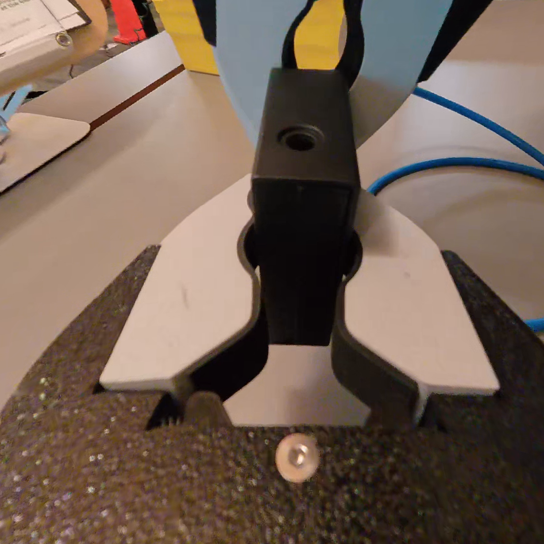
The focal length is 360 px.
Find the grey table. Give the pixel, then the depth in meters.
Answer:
(59, 248), 0.285 meters

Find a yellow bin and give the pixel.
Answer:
(188,27)

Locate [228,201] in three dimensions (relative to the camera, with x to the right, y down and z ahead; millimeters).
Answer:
(-13, -23, 109)

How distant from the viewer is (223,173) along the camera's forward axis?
310 mm

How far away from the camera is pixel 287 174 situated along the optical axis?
0.248 feet

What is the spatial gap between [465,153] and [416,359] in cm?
26.6

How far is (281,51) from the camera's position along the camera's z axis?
0.100 meters

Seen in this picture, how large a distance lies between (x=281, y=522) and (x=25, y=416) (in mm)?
44

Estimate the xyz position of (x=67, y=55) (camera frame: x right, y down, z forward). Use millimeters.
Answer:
(-186, -201, 313)

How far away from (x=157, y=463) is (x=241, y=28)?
0.105m

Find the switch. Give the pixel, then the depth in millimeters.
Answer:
[303,202], 80 millimeters

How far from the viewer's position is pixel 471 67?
35.2 cm

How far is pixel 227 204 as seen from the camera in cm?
10.8

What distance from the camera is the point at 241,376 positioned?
0.077 metres

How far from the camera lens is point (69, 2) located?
304 mm

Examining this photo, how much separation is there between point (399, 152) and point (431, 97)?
3.00 inches

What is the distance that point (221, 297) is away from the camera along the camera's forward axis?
0.081 metres
